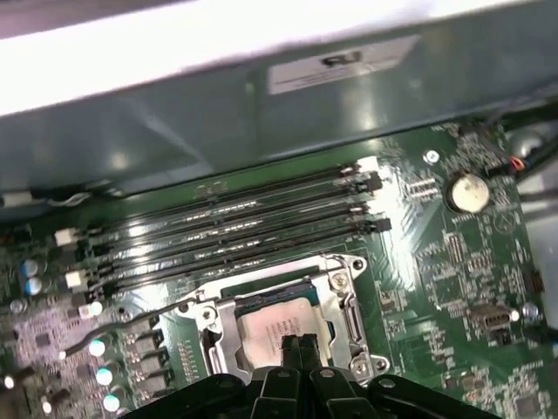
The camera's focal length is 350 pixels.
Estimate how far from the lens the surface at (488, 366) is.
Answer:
About 189 millimetres
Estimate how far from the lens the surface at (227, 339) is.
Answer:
About 168 millimetres
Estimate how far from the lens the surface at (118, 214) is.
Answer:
About 179 millimetres
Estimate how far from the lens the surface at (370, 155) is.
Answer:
About 184 millimetres
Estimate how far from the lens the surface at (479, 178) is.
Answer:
About 182 millimetres
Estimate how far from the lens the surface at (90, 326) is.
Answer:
About 180 millimetres
